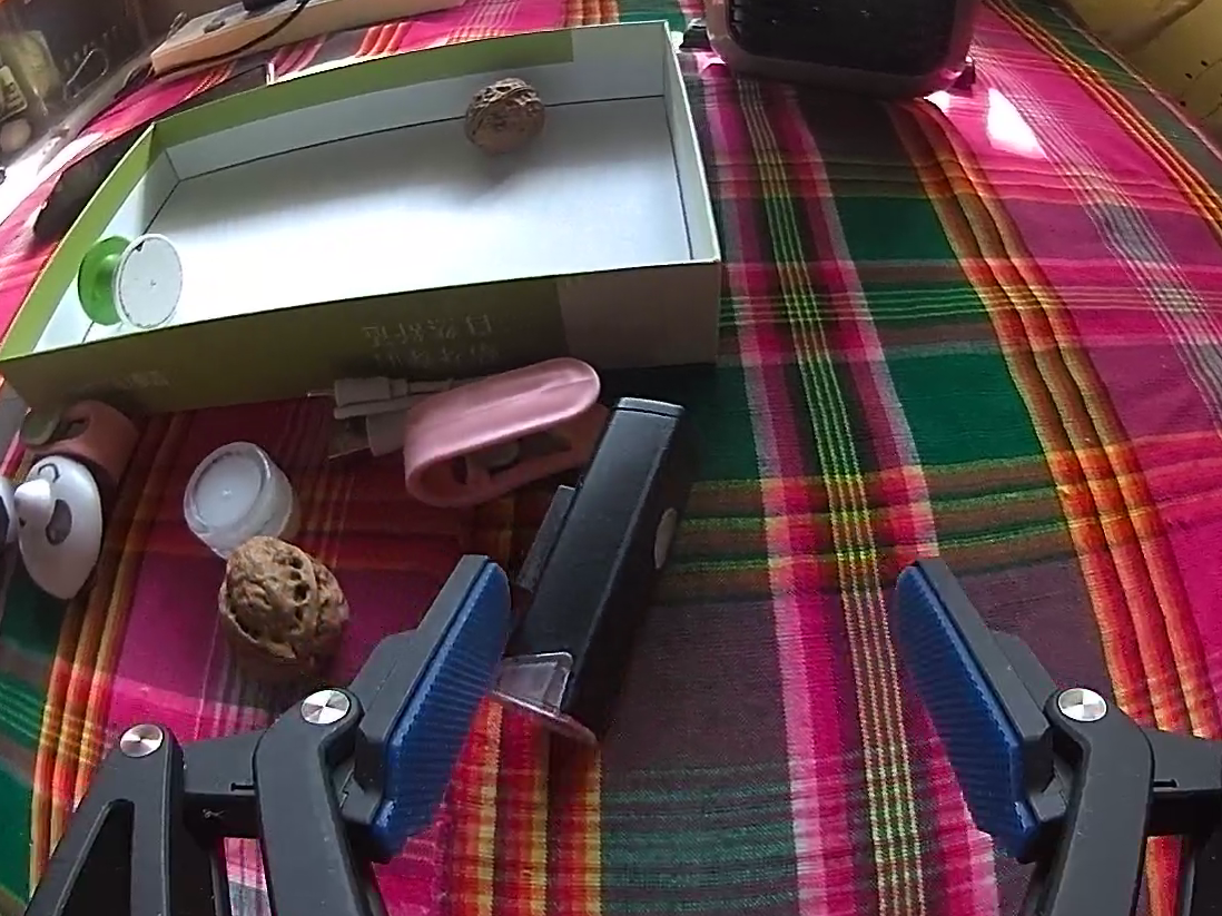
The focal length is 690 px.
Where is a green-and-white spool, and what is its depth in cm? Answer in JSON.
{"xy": [135, 282], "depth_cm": 17.0}
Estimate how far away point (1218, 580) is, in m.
0.135
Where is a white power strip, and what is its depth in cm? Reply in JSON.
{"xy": [313, 9], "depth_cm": 34.5}
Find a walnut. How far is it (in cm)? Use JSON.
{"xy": [285, 610], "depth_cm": 11.0}
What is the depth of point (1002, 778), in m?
0.065
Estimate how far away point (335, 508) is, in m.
0.149
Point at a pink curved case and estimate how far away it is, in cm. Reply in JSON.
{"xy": [502, 426], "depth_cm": 13.7}
